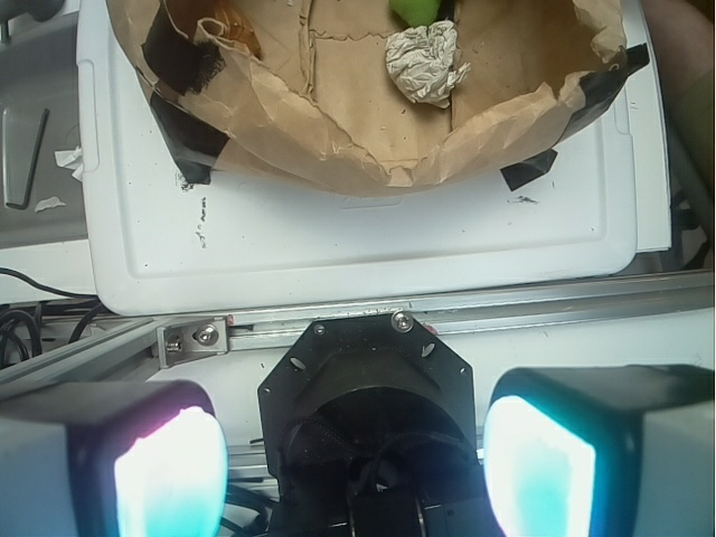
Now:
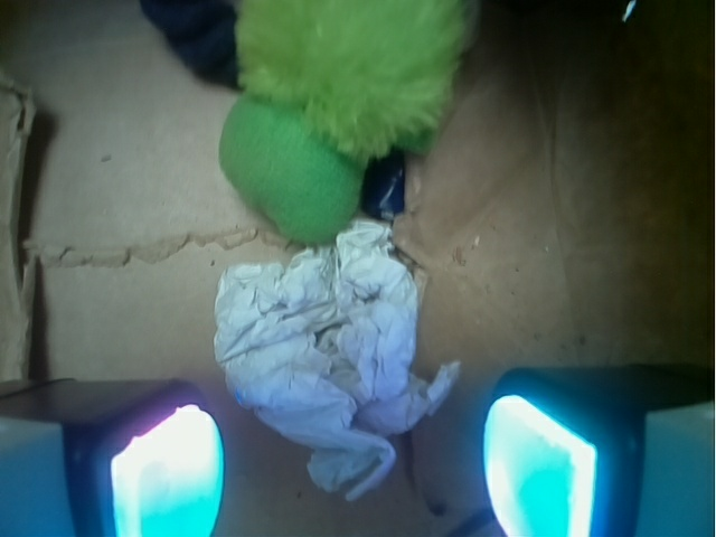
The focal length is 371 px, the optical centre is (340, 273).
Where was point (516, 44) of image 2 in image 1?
out of view
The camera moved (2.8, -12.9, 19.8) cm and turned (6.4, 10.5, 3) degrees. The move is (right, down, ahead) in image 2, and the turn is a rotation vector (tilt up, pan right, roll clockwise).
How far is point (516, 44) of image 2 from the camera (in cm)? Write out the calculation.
Match in image 1: out of view, so can't triangulate
Estimated depth ≈ 10.9 cm
